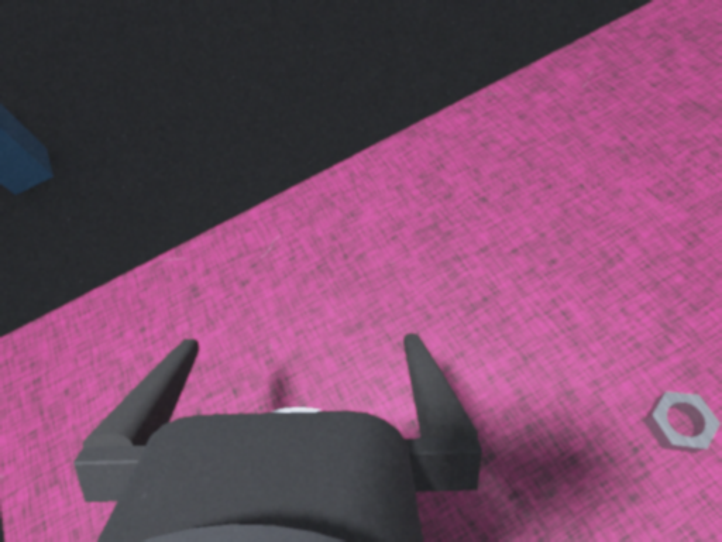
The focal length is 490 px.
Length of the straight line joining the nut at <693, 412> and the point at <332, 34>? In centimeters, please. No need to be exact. around 169 centimeters
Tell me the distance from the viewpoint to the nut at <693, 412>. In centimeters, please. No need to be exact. around 25 centimeters
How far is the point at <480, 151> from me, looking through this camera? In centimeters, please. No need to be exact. around 35 centimeters
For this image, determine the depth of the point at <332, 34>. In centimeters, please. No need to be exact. around 167 centimeters
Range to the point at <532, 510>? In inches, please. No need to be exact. around 10 inches
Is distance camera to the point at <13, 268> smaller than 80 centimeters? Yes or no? no
